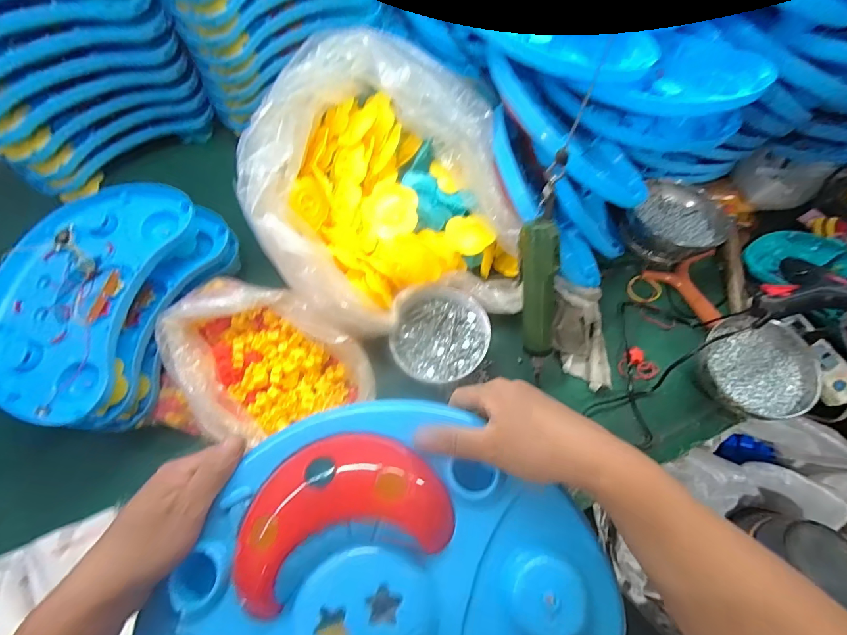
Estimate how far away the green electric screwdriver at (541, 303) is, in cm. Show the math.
Edge pixels: (539, 215), (538, 385)
Real size across the view: about 22.8 cm
Size in the image = sqrt((539 - 538)^2 + (385 - 215)^2) = 170 px
Focal length: about 400 px
Distance from the camera = focal length * real size / size in the image = 400 * 22.8 / 170 = 53.6 cm
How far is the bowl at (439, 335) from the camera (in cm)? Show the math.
Edge pixels: (388, 335), (491, 335)
Real size across the view: about 15.4 cm
Size in the image = 491 - 388 = 103 px
Distance from the camera = focal length * real size / size in the image = 400 * 15.4 / 103 = 59.8 cm
